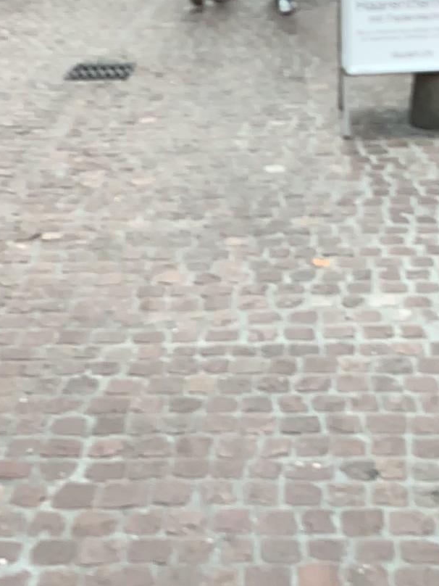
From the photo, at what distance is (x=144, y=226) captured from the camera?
4302mm

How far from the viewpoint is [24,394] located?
3.16 meters

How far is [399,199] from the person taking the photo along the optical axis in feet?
14.5

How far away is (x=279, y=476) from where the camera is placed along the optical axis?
2749 mm

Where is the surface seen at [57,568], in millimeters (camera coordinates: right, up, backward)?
(-348, -591, -2464)

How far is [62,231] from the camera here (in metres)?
4.29

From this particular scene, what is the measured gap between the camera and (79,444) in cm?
291

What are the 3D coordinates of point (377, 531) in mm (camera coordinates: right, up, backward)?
(350, -525, -2536)

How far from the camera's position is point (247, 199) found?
4.51 metres

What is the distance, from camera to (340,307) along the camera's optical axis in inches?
140

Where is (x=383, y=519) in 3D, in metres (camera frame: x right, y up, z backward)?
(0.37, -0.51, -2.57)

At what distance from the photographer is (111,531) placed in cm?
258
